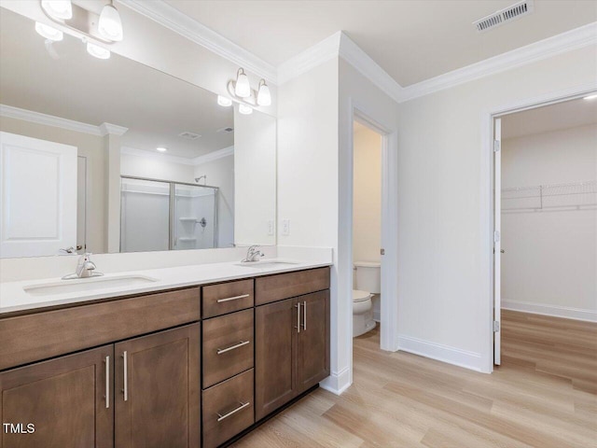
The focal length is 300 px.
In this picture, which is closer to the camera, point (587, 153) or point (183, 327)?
point (183, 327)

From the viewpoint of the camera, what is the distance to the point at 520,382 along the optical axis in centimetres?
218

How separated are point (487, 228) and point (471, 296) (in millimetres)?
570

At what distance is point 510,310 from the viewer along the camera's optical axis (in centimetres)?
415

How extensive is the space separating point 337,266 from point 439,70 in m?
1.88

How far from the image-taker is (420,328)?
2713 millimetres

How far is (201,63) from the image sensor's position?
79.2 inches

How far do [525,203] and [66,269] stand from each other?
5.06 meters

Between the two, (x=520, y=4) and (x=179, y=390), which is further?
(x=520, y=4)

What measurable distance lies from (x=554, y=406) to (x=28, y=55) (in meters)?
3.52

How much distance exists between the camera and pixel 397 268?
9.29 feet

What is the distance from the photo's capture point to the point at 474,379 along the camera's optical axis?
2.24 meters

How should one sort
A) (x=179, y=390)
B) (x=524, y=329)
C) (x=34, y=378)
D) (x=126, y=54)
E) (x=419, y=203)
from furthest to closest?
(x=524, y=329)
(x=419, y=203)
(x=126, y=54)
(x=179, y=390)
(x=34, y=378)

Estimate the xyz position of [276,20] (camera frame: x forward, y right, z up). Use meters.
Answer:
(1.88, -0.14, 1.29)

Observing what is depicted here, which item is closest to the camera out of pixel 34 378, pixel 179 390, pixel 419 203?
pixel 34 378

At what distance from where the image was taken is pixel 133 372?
1.14 m

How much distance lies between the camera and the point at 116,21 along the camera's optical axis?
4.97 feet

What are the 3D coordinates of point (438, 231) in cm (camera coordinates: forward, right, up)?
(263, 124, -7)

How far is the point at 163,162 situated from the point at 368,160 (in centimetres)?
265

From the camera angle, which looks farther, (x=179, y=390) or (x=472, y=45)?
(x=472, y=45)

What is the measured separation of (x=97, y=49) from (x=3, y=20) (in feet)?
1.16

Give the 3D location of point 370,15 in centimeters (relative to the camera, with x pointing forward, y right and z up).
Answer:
(185, 45, 130)

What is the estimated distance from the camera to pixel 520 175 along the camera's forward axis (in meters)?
4.17
